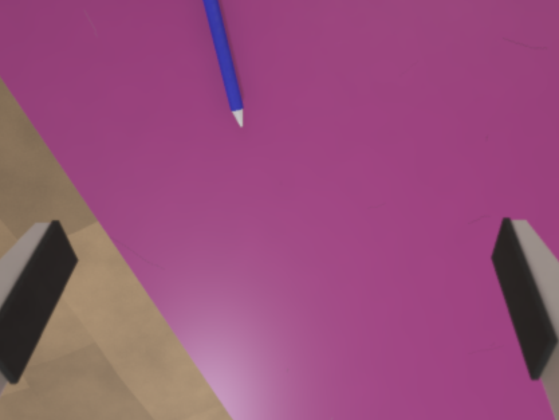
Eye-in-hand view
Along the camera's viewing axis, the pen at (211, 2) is 0.254 m out.
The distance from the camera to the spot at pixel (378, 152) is 0.306 m.
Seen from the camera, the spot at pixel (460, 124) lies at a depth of 0.304 m.
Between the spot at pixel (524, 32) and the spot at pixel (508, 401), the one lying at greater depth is the spot at pixel (508, 401).
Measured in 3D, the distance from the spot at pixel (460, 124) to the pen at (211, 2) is 0.160 m.
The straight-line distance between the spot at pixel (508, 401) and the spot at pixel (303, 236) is 0.252 m.
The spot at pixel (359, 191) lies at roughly 0.315 m from the camera.
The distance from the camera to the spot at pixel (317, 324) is 0.356 m.
